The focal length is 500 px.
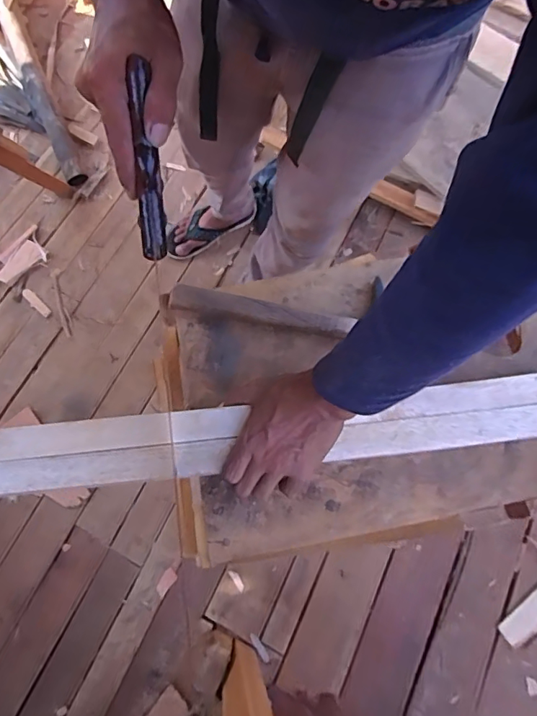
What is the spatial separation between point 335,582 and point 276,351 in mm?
714

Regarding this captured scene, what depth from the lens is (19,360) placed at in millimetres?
1135

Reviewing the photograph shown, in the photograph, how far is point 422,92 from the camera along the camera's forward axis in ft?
1.631

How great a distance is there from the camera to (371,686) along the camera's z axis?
1.089 m

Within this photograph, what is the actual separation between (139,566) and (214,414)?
720 mm

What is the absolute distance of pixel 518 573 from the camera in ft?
3.847

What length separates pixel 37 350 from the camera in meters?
1.147

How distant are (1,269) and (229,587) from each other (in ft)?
2.987

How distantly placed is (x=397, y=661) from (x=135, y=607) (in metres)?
0.536

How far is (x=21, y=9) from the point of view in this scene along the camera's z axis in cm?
135.1

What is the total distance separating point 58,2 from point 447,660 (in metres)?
2.020

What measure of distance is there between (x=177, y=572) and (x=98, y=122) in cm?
117.4

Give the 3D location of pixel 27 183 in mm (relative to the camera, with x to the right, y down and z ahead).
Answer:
(-660, -479, 1250)

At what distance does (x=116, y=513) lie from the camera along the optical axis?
107.8cm

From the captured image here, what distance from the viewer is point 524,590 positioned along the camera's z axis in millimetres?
1167

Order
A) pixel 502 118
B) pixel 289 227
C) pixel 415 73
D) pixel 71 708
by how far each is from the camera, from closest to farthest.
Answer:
pixel 502 118 → pixel 415 73 → pixel 289 227 → pixel 71 708

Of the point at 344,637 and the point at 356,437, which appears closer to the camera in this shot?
the point at 356,437

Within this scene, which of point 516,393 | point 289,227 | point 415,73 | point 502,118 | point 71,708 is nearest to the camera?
point 502,118

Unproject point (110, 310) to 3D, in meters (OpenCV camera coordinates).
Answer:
(-0.397, -0.122, 1.197)

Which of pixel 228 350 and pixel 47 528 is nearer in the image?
pixel 228 350

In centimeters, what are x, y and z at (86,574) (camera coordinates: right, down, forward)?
(-38.5, 44.3, 105.5)

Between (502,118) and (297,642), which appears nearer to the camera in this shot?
(502,118)

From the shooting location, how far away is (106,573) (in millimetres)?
1061
